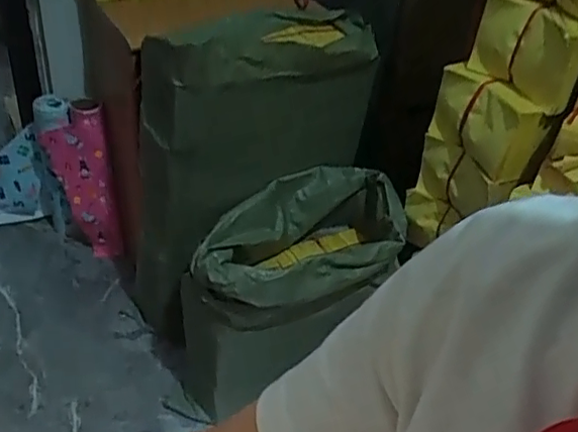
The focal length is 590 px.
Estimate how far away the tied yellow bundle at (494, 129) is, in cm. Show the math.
Edges: (443, 74), (544, 138)
Real span ≈ 24.7 cm
Span in pixels = √((544 - 443)² + (138 - 74)²) = 120 px
Distance = focal length · real span / span in pixels = 590 · 24.7 / 120 = 121.4 cm
